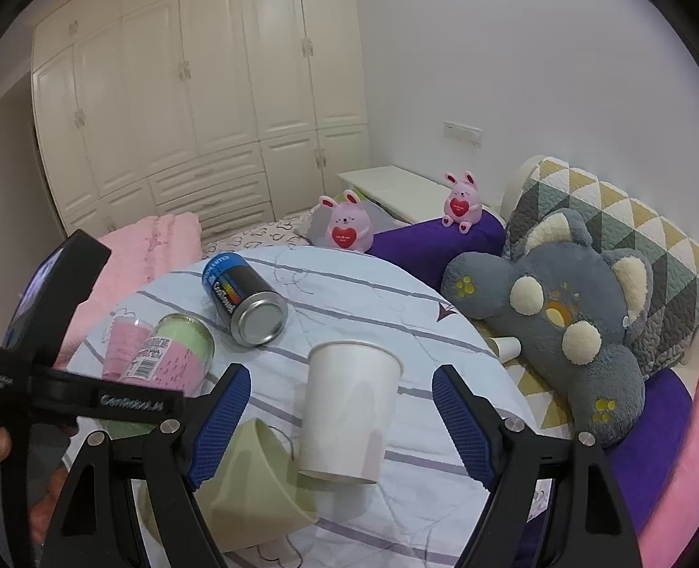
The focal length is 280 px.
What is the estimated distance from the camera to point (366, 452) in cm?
14.2

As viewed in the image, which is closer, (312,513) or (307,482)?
(312,513)

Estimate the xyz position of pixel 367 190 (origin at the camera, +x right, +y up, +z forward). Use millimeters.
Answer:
(92, 456, 1342)

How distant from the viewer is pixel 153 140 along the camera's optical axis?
1300 millimetres

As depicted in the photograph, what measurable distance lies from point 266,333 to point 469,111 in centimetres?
123.7

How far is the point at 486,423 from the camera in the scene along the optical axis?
0.074 metres

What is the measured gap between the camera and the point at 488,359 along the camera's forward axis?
0.799ft

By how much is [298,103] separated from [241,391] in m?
1.931

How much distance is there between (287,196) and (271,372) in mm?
1825

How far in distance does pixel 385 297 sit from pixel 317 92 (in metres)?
1.807

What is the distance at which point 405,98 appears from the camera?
1342 millimetres

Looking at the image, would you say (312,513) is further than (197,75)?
No

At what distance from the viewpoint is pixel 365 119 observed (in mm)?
1792

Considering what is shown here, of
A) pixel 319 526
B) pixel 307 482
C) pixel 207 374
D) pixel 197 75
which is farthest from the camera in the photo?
pixel 197 75

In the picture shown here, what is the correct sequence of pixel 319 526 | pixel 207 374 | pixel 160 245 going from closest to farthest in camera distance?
pixel 319 526 → pixel 207 374 → pixel 160 245

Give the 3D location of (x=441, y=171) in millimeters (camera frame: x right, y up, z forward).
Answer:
(472, 579, 1331)

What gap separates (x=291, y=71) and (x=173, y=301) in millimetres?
1766

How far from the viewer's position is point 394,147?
1647 mm

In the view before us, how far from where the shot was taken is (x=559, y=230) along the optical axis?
0.536 meters

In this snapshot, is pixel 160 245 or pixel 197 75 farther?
pixel 197 75

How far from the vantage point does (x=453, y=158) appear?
121.2 centimetres

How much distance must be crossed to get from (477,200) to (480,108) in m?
0.583

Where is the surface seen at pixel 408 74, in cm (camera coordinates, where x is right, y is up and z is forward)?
(32.9, 115.2, 122.6)
